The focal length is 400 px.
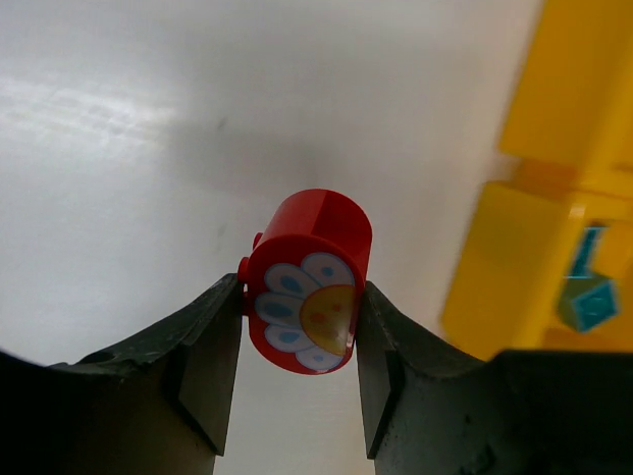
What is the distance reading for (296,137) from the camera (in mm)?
217

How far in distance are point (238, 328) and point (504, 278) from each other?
143 millimetres

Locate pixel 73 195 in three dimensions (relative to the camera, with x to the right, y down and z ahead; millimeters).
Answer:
(-121, -21, 197)

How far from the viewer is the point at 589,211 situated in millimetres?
183

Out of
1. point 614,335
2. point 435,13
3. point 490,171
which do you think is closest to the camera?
point 435,13

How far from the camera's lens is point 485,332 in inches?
8.39

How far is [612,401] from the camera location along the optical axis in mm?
31

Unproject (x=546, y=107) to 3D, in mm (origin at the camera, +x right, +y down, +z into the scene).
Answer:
(114, -65, 198)

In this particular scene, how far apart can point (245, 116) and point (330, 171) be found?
5.6 cm

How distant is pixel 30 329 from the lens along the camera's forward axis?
211mm

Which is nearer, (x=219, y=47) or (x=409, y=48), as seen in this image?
(x=219, y=47)

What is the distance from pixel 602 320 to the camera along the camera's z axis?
10.94 inches

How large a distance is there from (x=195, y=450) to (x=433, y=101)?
0.700 ft

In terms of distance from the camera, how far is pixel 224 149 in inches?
8.25

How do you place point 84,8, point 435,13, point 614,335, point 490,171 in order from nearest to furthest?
point 84,8 → point 435,13 → point 490,171 → point 614,335

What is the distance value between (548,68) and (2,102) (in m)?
0.261

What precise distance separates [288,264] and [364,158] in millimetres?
125

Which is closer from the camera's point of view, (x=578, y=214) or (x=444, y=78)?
(x=578, y=214)

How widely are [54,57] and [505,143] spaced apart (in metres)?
0.239

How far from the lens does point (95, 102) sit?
188 millimetres

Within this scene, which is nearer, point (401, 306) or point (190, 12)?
point (190, 12)

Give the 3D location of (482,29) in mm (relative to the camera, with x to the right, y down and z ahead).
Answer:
(94, -118, 226)

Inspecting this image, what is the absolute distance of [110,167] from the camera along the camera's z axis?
19.8 centimetres
